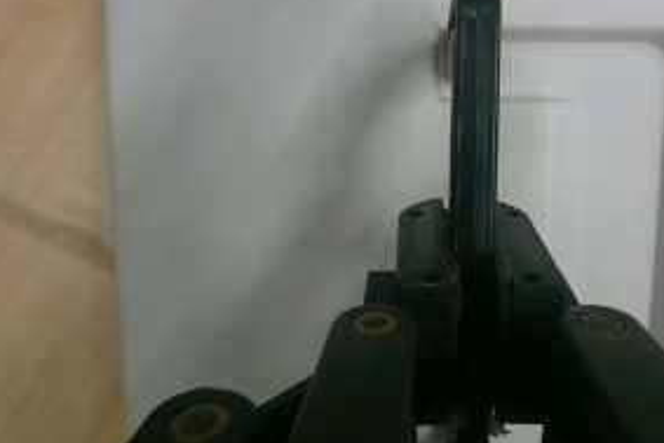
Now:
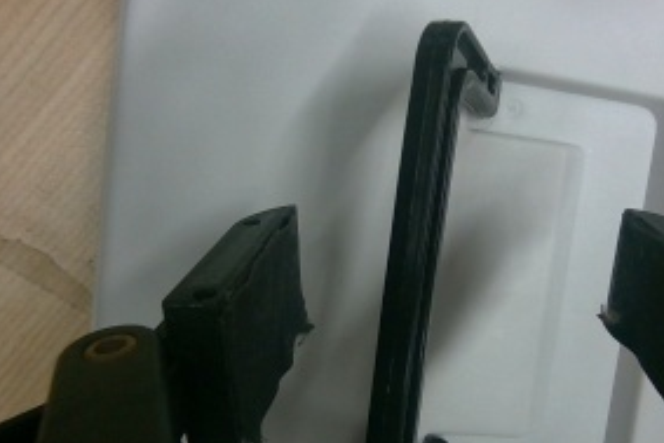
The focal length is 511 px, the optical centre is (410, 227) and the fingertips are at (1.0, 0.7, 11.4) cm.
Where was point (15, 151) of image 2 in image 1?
[55, 145]
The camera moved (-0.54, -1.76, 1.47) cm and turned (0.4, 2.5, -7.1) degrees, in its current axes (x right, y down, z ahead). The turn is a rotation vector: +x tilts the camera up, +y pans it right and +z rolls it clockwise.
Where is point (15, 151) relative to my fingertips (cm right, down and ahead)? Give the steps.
Same point in image 1: (55, 145)
Lens distortion: small
Without the rotation = (55, 145) rotated by (-0.4, -2.5, 7.1) degrees = (35, 100)
Disparity in y = 100 - 151 = -51 px
Pixels from centre = 100 - 227 = -127 px
Depth = (focal length * move down - pixels from centre * move ahead) / disparity = (511 * (-1.76) - (-127) * 1.47) / (-51) = (-899.36 - (-186.69)) / (-51) = -712.67 / (-51) = 14.0 cm
Right of the camera ≈ -11.0 cm
Down from the camera ≈ -2.1 cm
From the fingertips = (right, down, depth) - fingertips = (-11.0, -2.1, 14.0) - (1.0, 0.7, 11.4) = (-12.0, -2.8, 2.6) cm
If I closed now, would that point be between the fingertips? no
